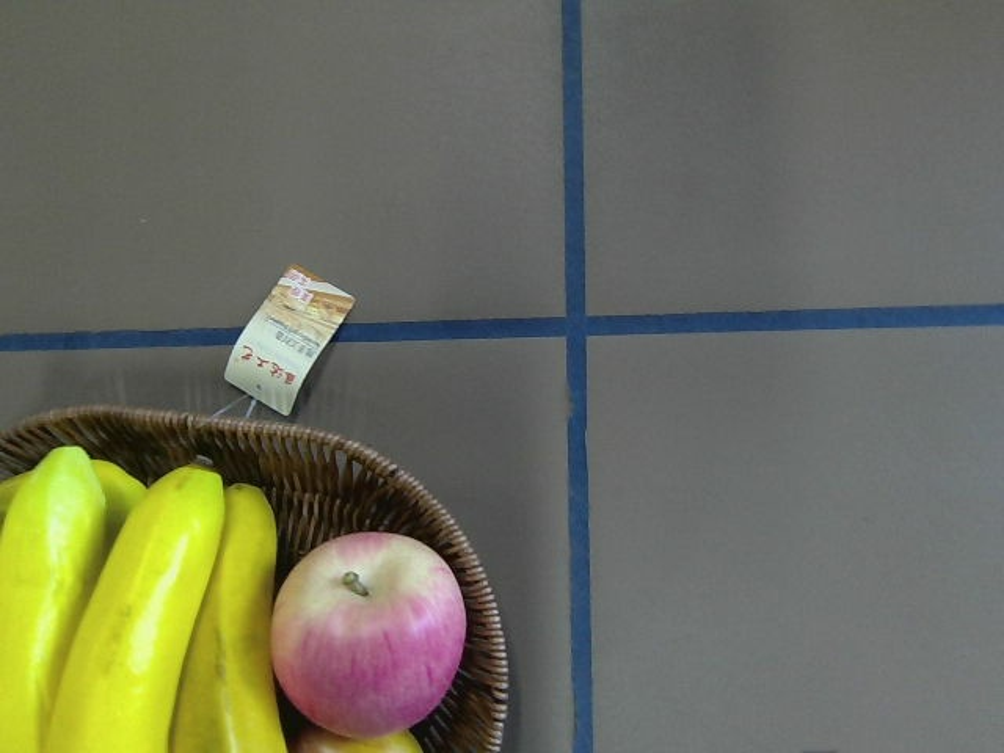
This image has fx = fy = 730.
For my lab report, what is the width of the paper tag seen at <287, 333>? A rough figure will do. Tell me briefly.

Around 41 millimeters, I'd say.

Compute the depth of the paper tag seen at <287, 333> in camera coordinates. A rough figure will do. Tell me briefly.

Roughly 382 millimeters from the viewpoint.

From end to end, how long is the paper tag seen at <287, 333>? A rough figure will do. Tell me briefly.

72 millimeters or so.

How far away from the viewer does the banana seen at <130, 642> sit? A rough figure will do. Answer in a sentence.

I'd say 273 millimeters.

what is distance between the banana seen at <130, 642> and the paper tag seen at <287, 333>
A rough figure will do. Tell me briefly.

Best guess: 166 millimeters.

